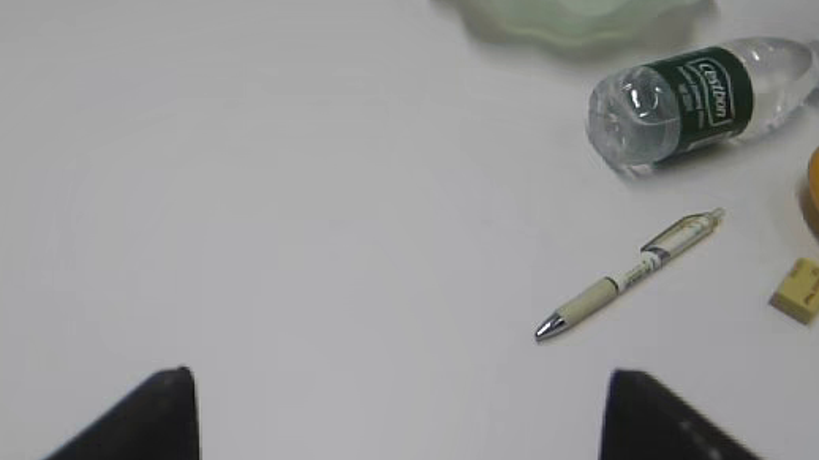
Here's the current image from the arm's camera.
A guess about which side of the eraser the bottle at (x=661, y=109) is on turned out correct. Which side was guessed, left or right? left
If the eraser slides left in the image, does the sideways gap between it and the bottle at (x=661, y=109) get smaller? yes
Trimming the image from the top edge downward, which of the eraser or the bottle at (x=661, y=109) stays visible longer? the eraser
